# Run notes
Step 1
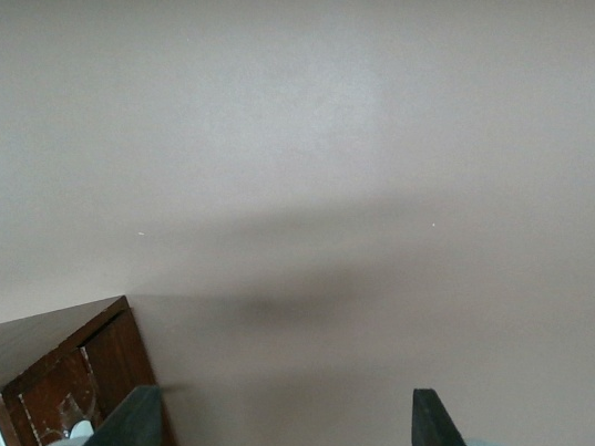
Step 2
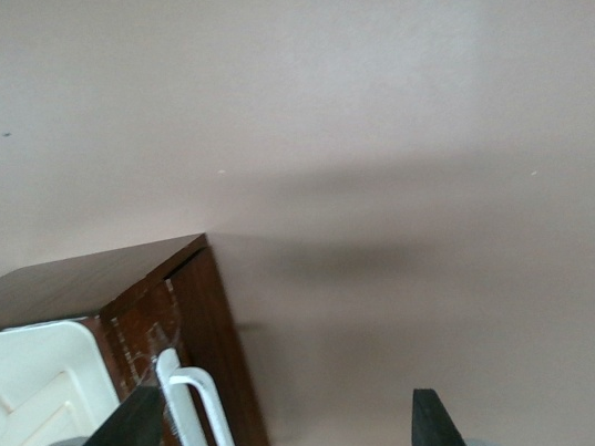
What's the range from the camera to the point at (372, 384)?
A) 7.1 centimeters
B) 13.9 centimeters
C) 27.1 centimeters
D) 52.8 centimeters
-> D)
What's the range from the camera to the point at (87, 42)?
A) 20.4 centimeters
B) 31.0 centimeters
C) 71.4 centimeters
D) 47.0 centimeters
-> D)
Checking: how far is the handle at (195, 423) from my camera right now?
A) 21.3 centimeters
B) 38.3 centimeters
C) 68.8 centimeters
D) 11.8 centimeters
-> B)
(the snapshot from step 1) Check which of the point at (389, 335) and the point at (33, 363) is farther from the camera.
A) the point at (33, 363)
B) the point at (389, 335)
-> B)
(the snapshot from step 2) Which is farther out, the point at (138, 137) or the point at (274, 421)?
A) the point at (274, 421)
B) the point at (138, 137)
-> A)
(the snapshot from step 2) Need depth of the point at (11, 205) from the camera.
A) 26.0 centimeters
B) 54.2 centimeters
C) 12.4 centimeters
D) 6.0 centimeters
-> B)
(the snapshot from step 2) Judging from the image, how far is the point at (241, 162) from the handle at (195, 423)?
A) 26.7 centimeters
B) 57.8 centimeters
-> A)
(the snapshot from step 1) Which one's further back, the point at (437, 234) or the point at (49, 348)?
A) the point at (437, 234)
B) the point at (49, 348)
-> A)
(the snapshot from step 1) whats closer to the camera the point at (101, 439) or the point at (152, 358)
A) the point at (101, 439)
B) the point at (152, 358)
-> A)
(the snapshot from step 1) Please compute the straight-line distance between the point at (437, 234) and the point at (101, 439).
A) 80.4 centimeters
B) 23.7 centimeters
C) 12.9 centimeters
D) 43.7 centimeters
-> D)
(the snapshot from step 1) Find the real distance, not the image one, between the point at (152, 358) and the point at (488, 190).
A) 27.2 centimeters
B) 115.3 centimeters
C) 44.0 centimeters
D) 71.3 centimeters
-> C)
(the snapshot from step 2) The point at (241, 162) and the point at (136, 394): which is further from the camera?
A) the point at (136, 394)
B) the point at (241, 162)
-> B)
